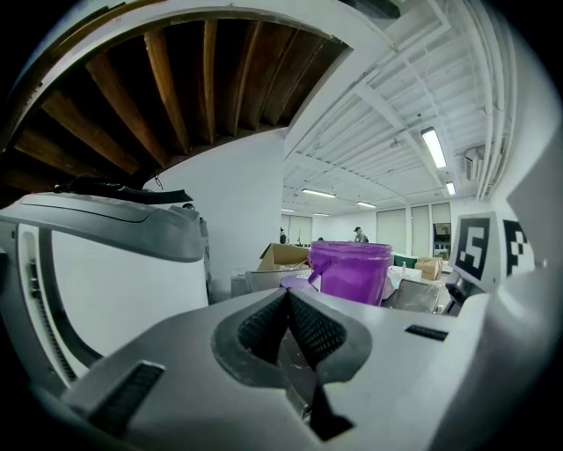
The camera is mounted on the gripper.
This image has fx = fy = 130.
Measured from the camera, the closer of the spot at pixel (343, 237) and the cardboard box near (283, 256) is the cardboard box near (283, 256).
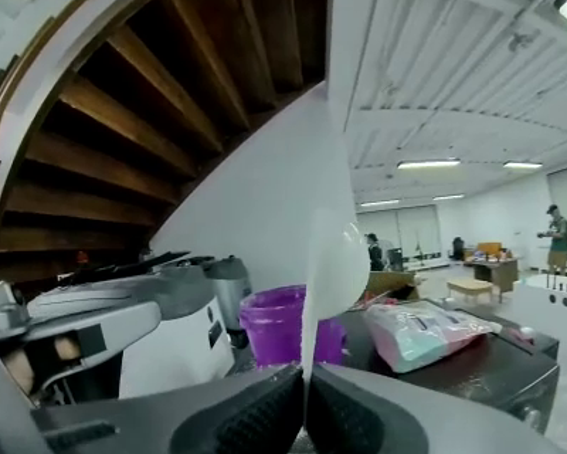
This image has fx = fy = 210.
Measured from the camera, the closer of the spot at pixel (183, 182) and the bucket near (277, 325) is the bucket near (277, 325).
